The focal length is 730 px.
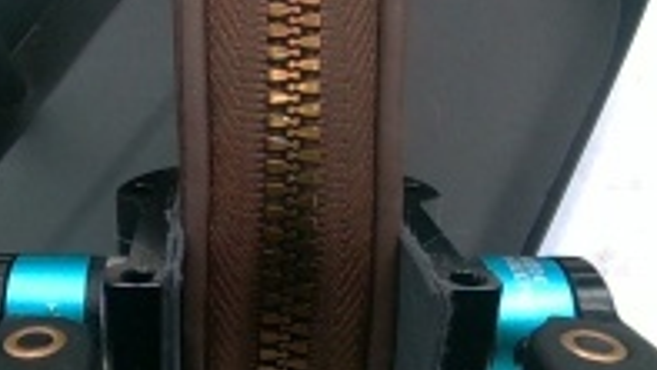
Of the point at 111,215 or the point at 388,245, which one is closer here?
the point at 388,245

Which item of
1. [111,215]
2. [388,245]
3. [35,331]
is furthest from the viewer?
[111,215]

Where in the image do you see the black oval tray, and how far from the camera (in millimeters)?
[535,38], 202 millimeters

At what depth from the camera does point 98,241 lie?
17.7 cm

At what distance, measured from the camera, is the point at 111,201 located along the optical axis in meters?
0.182

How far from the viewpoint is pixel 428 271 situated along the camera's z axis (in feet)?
0.267

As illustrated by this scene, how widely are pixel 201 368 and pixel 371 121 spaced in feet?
0.123

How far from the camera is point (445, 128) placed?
0.624 feet

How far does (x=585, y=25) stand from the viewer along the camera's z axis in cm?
20.4

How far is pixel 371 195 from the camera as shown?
88 mm

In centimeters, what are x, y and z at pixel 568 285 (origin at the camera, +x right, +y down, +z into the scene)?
(2.6, 1.1, 8.5)

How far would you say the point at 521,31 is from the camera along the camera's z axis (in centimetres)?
20.3

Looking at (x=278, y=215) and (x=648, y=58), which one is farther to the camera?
(x=648, y=58)

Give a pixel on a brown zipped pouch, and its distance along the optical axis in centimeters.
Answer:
(285,75), 7.9 centimeters

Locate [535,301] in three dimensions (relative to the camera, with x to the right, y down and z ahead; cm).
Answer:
(2.2, 1.3, 8.2)

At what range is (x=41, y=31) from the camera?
206 mm

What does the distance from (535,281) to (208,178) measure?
0.126 ft

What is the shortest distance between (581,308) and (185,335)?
0.046 meters
